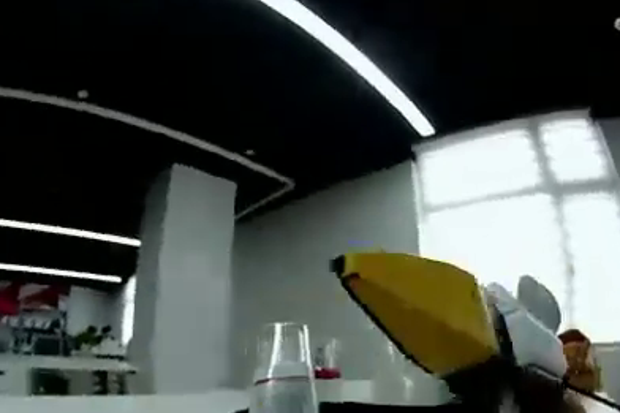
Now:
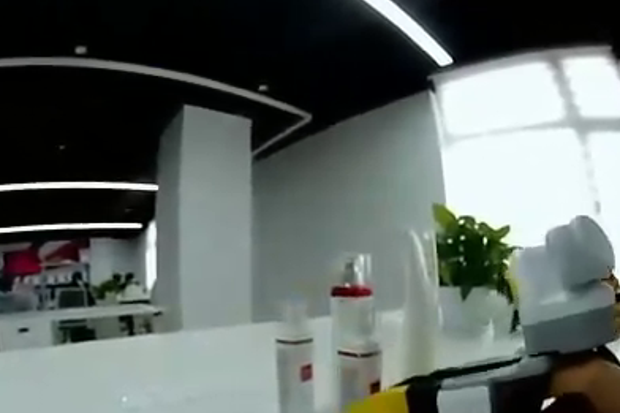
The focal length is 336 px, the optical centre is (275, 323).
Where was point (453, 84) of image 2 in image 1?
[434, 154]
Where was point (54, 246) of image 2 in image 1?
[34, 289]
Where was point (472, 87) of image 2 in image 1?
[452, 157]
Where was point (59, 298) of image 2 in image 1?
[35, 343]
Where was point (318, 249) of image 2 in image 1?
[294, 316]
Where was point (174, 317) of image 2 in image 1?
[148, 378]
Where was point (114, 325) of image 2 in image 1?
[88, 378]
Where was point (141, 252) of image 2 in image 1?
[119, 307]
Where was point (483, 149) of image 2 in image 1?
[459, 218]
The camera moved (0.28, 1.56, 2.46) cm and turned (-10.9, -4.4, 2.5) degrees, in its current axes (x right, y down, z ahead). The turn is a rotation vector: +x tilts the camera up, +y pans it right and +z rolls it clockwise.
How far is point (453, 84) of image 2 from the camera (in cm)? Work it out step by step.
In image 1: (434, 154)
Lens distortion: too large to triangulate
Depth: about 186.6 cm
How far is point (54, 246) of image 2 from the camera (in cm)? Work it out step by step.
In image 1: (34, 289)
Lens distortion: too large to triangulate
Depth: about 412.0 cm
